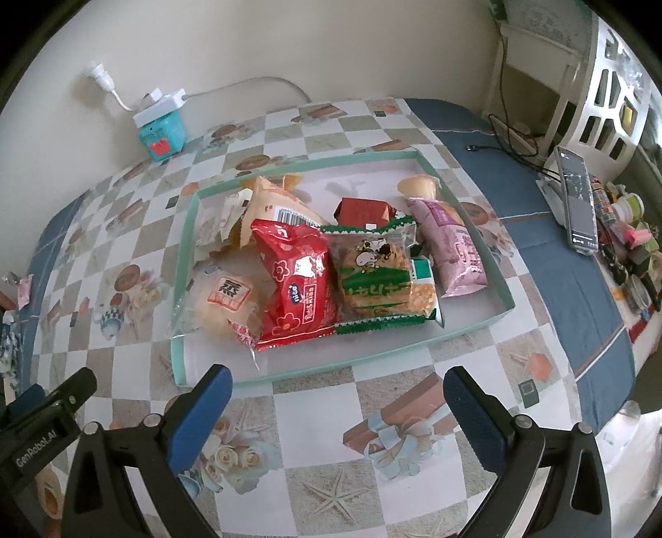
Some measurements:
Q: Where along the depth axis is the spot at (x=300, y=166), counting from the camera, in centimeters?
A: That's 27.4cm.
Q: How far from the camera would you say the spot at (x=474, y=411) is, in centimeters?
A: Roughly 7.2cm from the viewpoint.
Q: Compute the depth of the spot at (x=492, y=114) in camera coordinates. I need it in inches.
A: That's 16.2in.
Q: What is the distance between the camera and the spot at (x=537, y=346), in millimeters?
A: Close to 188mm.
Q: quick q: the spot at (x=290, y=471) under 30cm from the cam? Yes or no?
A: Yes
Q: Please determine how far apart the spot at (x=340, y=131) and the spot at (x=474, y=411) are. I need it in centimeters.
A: Around 41.5cm, point to point.
